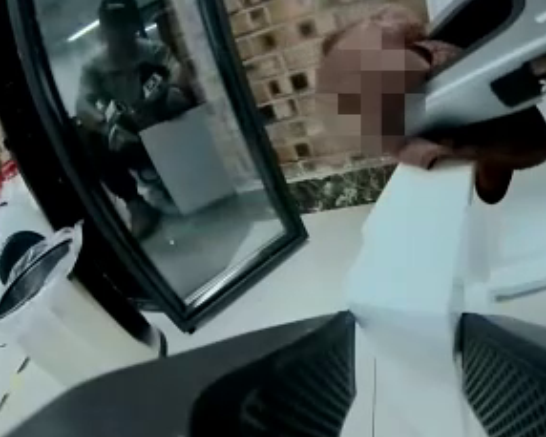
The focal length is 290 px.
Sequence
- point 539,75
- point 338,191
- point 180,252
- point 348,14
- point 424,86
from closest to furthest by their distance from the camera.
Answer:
1. point 539,75
2. point 424,86
3. point 348,14
4. point 180,252
5. point 338,191

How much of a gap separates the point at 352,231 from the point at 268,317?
29.5 cm

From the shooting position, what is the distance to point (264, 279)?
29.63 inches

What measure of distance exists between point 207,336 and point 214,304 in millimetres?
74

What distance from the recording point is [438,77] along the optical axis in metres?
0.110

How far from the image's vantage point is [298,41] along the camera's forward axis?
2.082ft

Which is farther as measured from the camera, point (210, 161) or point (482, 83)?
point (210, 161)

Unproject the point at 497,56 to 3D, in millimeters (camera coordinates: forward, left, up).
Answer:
(79, -84, 66)

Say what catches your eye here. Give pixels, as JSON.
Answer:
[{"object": "white panel", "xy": [417, 262]}]

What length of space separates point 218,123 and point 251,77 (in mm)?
180

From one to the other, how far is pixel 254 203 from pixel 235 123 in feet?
0.686

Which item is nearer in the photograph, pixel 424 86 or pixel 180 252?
pixel 424 86

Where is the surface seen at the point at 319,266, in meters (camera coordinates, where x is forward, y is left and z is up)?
(0.702, -0.107, -0.116)

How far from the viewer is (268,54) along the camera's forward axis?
683 mm

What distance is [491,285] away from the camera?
38.8cm

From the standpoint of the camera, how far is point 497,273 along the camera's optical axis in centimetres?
39.0

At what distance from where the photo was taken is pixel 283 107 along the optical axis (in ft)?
2.466

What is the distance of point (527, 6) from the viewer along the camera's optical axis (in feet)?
0.219
